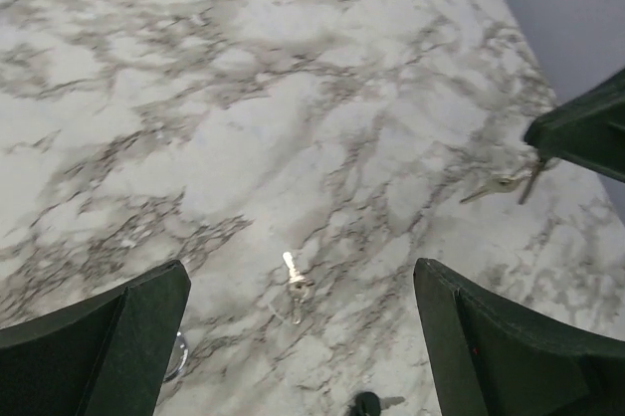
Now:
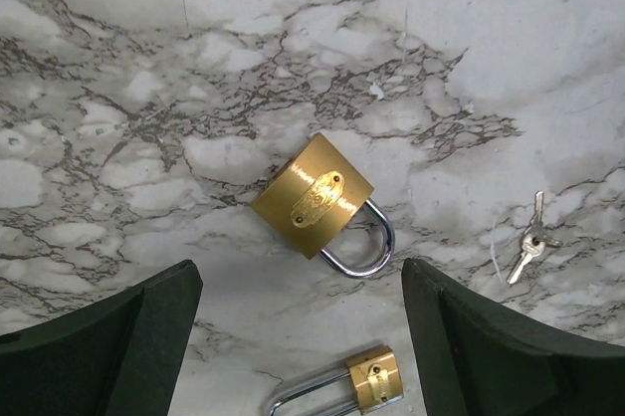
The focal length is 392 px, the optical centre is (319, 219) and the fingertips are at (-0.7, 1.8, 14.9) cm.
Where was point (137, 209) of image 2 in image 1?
out of view
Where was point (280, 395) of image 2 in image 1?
out of view
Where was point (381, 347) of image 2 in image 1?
out of view
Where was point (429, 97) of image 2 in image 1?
[171, 229]
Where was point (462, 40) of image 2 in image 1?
[179, 182]
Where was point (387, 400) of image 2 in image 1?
out of view
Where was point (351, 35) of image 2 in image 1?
[91, 215]
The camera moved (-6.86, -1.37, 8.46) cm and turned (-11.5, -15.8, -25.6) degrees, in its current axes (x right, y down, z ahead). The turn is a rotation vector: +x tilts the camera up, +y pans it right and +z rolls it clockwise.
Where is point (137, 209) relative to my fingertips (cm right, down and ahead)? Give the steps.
Same point in image 1: out of view, so can't triangulate
Estimated depth: about 17.9 cm
Right of the camera = (x - centre x) * depth / focal length = (137 - 319) * 17.9 / 392 = -8.3 cm
Down from the camera = (y - centre y) * depth / focal length = (209 - 219) * 17.9 / 392 = -0.5 cm
Offset = (right, down, depth) - fingertips = (-8.3, -0.5, 17.9) - (-0.7, 1.8, 14.9) = (-7.6, -2.3, 3.0) cm
Between the fingers? no
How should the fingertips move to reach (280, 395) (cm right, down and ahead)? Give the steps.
Same point in image 1: out of view, so can't triangulate
Estimated depth: about 20.5 cm
Right of the camera = (x - centre x) * depth / focal length = (280 - 319) * 20.5 / 392 = -2.0 cm
Down from the camera = (y - centre y) * depth / focal length = (395 - 219) * 20.5 / 392 = 9.2 cm
Offset = (right, down, depth) - fingertips = (-2.0, 9.2, 20.5) - (-0.7, 1.8, 14.9) = (-1.3, 7.4, 5.6) cm
Between the fingers? no
